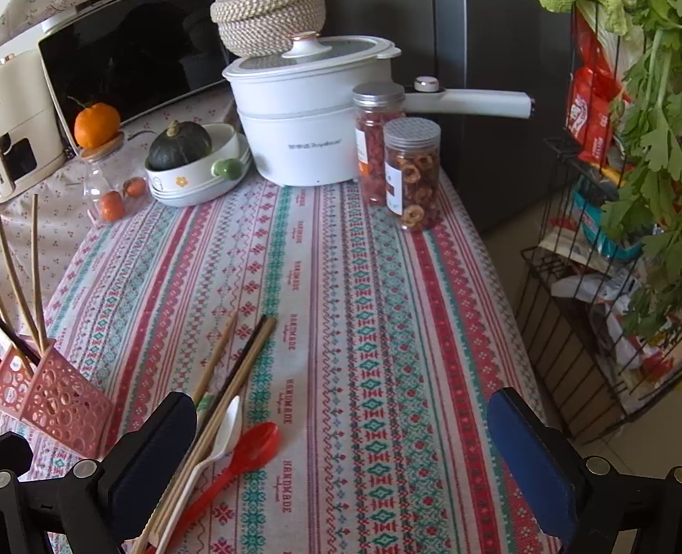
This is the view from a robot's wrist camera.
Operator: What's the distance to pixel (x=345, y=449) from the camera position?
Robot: The camera is 9.3 inches from pixel (x=345, y=449).
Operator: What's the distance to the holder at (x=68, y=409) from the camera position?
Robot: The camera is 8.5 inches from the holder at (x=68, y=409).
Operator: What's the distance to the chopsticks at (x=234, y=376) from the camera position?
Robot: The camera is 11.4 inches from the chopsticks at (x=234, y=376).
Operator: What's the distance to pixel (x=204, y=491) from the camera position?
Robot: The camera is 8.6 inches from pixel (x=204, y=491).
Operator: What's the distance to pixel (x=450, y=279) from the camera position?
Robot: The camera is 13.4 inches from pixel (x=450, y=279).
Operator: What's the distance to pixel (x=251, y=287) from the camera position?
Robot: The camera is 14.4 inches from pixel (x=251, y=287).
